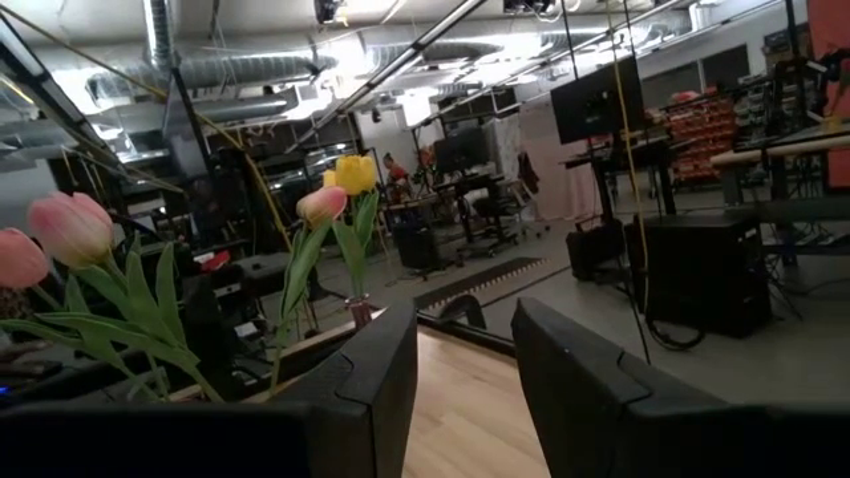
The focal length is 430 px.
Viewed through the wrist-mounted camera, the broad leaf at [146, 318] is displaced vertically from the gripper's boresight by 0.10 m down.
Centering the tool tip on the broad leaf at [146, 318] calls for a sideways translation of 0.21 m left.
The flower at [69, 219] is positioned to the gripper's left.
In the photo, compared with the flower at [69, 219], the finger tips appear lower.
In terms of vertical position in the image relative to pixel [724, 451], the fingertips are further up.
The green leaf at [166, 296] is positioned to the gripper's left.
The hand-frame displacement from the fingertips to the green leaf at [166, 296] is 0.21 m left, 0.10 m down and 0.20 m forward.
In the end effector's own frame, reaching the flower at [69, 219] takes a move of 0.22 m left, 0.02 m down and 0.14 m forward.
